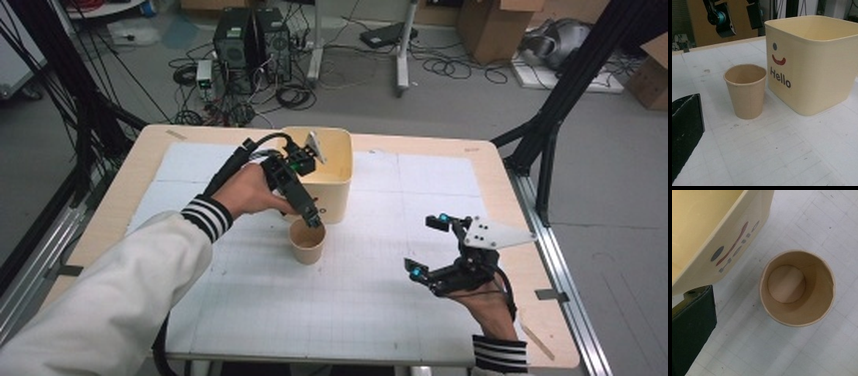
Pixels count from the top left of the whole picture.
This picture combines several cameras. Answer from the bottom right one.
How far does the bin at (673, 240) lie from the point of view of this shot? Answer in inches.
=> 9.0
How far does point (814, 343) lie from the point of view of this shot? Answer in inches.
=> 9.5
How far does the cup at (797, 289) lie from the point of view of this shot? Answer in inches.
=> 9.2
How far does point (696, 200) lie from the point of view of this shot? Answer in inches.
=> 8.9
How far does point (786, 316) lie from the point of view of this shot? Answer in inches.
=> 7.1
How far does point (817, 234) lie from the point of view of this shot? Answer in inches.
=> 9.2
